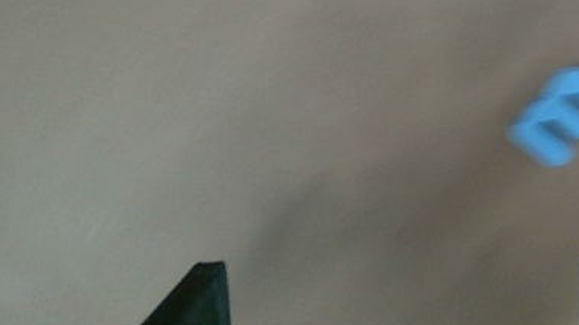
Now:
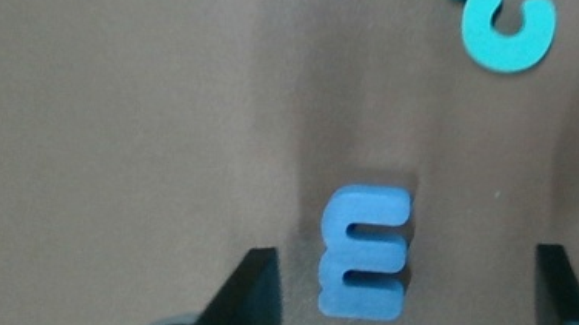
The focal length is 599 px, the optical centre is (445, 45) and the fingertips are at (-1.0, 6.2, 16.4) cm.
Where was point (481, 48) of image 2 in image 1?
out of view
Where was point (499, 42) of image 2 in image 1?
out of view
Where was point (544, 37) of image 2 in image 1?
out of view
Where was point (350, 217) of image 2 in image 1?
[573, 89]
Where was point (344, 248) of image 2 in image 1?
[554, 104]
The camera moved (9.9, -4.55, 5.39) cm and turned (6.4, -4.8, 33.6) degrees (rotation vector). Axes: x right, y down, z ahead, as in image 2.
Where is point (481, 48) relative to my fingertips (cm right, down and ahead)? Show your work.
In image 1: out of view, so can't triangulate
Depth ≈ 16.0 cm
Right of the camera = (x - centre x) · depth / focal length = (481 - 445) · 16.0 / 599 = 1.0 cm
Down from the camera = (y - centre y) · depth / focal length = (48 - 45) · 16.0 / 599 = 0.1 cm
Offset = (right, down, depth) - fingertips = (1.0, 0.1, 16.0) - (-1.0, 6.2, 16.4) = (2.0, -6.1, -0.4) cm
Between the fingers? no
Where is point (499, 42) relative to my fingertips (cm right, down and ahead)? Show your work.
In image 1: out of view, so can't triangulate
Depth ≈ 16.0 cm
Right of the camera = (x - centre x) · depth / focal length = (499 - 445) · 16.0 / 599 = 1.4 cm
Down from the camera = (y - centre y) · depth / focal length = (42 - 45) · 16.0 / 599 = -0.1 cm
Offset = (right, down, depth) - fingertips = (1.4, -0.1, 16.0) - (-1.0, 6.2, 16.4) = (2.4, -6.3, -0.4) cm
Between the fingers? no
